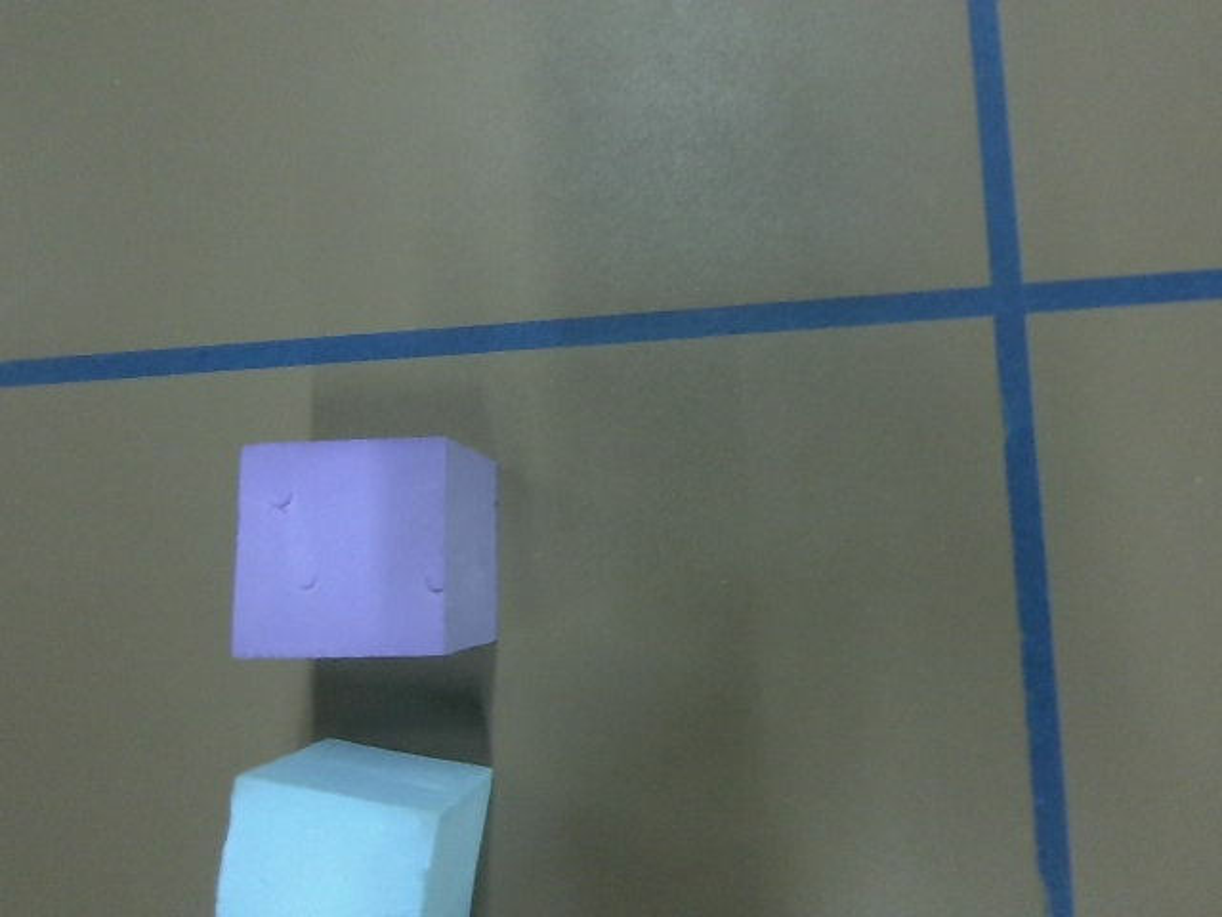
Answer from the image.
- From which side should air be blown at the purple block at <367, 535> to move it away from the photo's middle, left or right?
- Right
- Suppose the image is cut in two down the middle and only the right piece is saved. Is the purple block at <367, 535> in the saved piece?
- No
